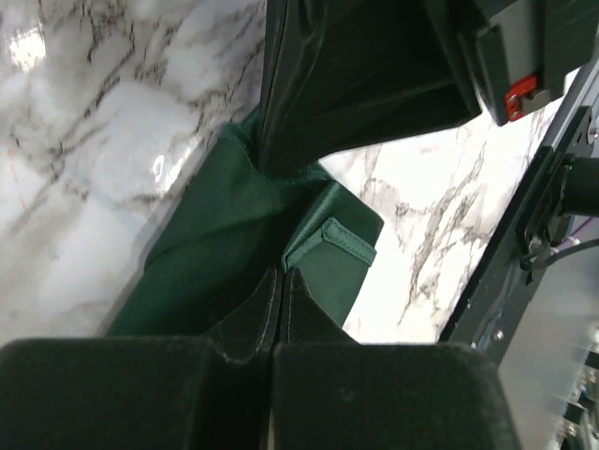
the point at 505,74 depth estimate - 84 millimeters
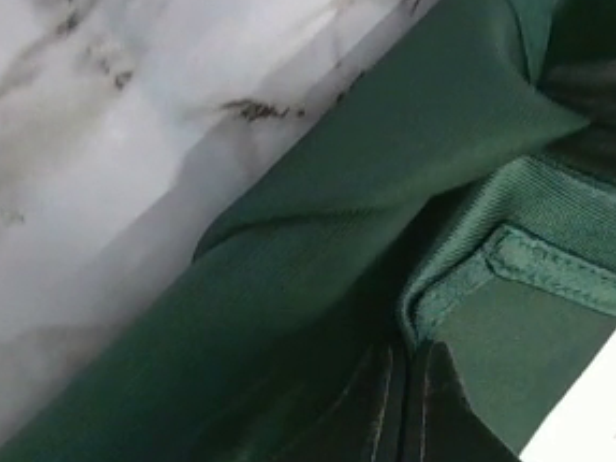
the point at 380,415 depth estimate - 104 millimeters
